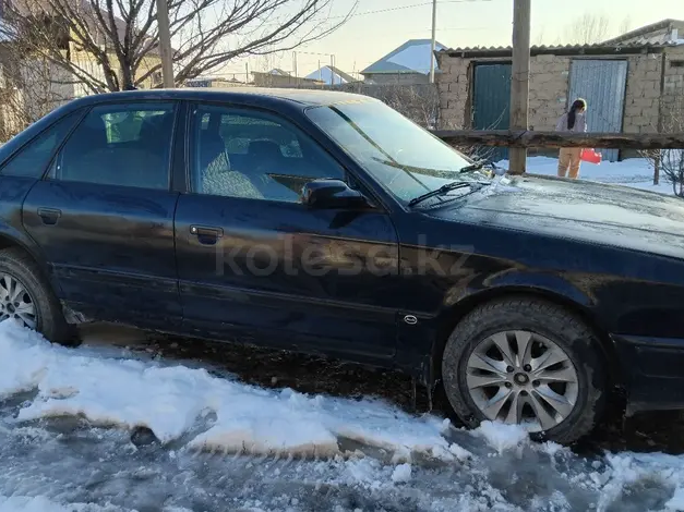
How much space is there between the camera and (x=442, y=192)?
3325 mm

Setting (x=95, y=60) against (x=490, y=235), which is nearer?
(x=490, y=235)

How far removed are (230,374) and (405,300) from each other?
1269 millimetres

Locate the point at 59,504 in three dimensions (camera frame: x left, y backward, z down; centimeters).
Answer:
(114, -254, 101)

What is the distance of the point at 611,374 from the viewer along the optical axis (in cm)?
282

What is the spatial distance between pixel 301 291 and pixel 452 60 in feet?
41.6

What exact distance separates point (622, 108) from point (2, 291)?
1418cm

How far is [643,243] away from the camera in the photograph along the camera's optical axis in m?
2.78

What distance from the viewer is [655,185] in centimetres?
1081

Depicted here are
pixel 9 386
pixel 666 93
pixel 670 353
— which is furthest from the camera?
pixel 666 93

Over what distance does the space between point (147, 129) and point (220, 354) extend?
146 centimetres

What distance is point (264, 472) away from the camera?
9.05ft

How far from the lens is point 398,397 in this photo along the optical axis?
135 inches

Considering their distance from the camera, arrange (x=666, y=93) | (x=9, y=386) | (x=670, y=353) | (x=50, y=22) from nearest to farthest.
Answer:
1. (x=670, y=353)
2. (x=9, y=386)
3. (x=50, y=22)
4. (x=666, y=93)

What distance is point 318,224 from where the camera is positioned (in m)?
3.13

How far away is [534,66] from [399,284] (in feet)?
43.5

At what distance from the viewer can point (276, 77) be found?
15.9 metres

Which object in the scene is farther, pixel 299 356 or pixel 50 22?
pixel 50 22

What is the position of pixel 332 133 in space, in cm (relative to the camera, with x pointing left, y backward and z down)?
(5, -330, -64)

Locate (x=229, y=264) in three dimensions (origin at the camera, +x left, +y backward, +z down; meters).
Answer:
(0.60, -3.35, 0.04)

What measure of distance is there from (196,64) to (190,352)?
19.3 feet

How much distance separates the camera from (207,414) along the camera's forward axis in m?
3.17
